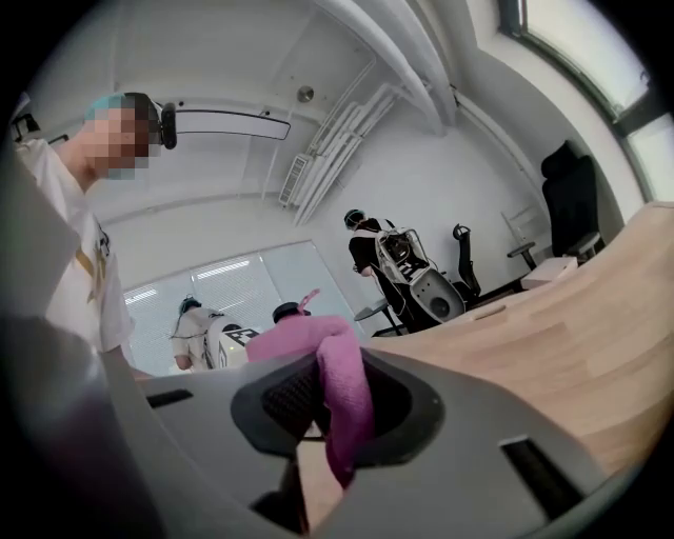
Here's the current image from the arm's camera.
In this picture, how far from the camera is the surface at (x=464, y=360) (m)? Return JSON.
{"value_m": 0.29}
what is distance of the surface at (x=427, y=335) to the camera
[m] Return JSON.
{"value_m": 0.53}
So how far is the surface at (x=277, y=179) from the surface at (x=328, y=266) (m)? Return JSON.
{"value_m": 1.90}
Report the depth value at the surface at (x=219, y=243). [m] Return JSON.
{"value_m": 2.14}
What's the distance to the surface at (x=277, y=179) from the camera position (m)? Return JSON.
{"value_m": 2.53}
Compare the depth of the surface at (x=439, y=219) and the surface at (x=367, y=211). Which is farther? Return JSON.
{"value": "surface at (x=367, y=211)"}
Need depth of the surface at (x=328, y=266) from the camera. [m] Return JSON.
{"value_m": 3.12}
